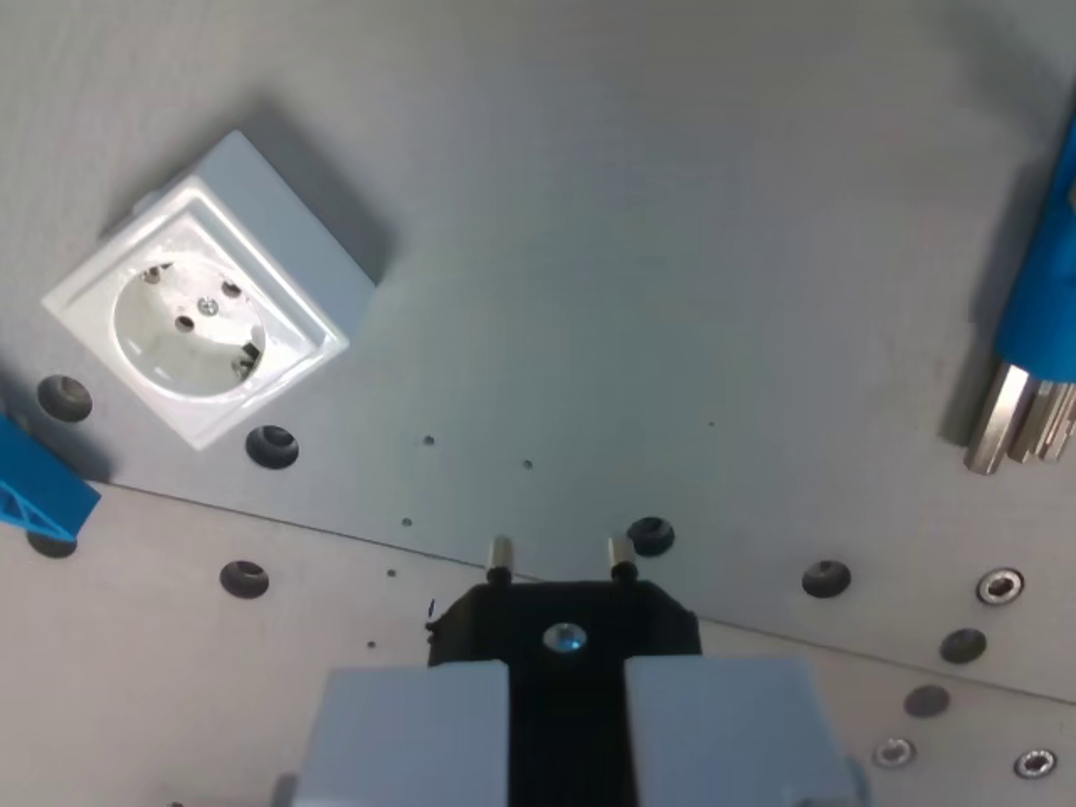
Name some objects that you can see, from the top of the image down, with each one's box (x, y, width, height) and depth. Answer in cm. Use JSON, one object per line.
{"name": "blue plug", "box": [965, 121, 111, 353], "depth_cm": 34.2}
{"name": "white power socket", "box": [44, 131, 331, 318], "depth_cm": 29.6}
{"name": "blue plastic part", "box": [0, 415, 101, 128], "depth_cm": 33.8}

